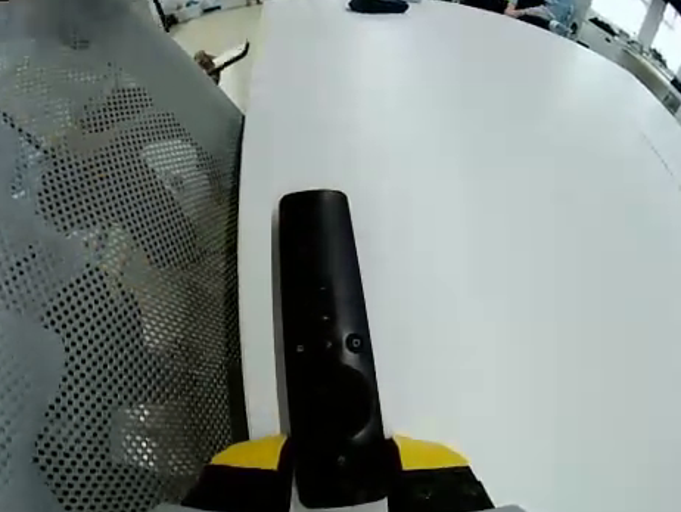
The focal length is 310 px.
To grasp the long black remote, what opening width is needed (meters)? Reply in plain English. Something like 0.037 m.
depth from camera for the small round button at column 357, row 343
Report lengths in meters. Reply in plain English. I'd estimate 0.129 m.
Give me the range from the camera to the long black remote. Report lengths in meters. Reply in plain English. I'd estimate 0.111 m.
